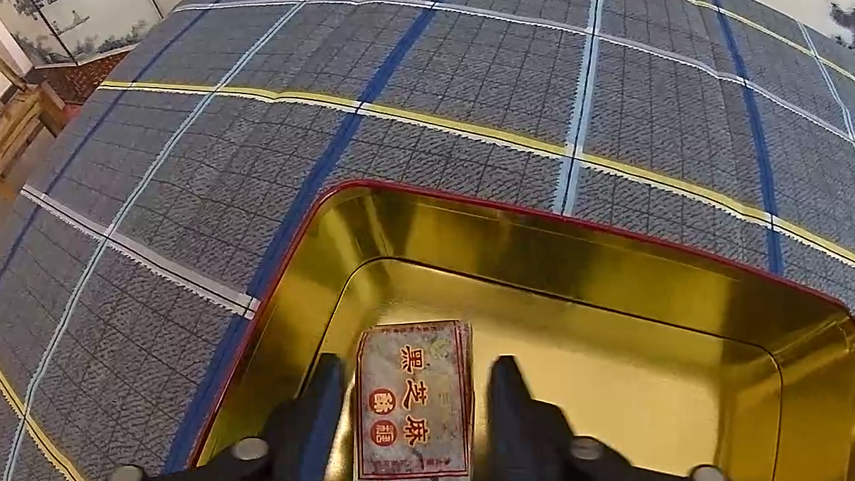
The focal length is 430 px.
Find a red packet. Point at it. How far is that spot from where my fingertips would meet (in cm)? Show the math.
Where the fingertips would meet: at (416, 369), depth ≈ 13.1 cm
Red packet: at (413, 395), depth ≈ 11.2 cm
Forward = object depth - fingertip depth = 11.2 - 13.1 = -1.9 cm
Right of the fingertips ≈ -0.1 cm
Down from the fingertips ≈ 0.3 cm
Total distance = √(forward² + right² + down²) = √((-1.9)² + (-0.1)² + 0.3²) = 1.9 cm
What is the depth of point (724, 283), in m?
0.100
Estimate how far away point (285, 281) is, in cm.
10.9
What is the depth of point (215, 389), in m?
0.144
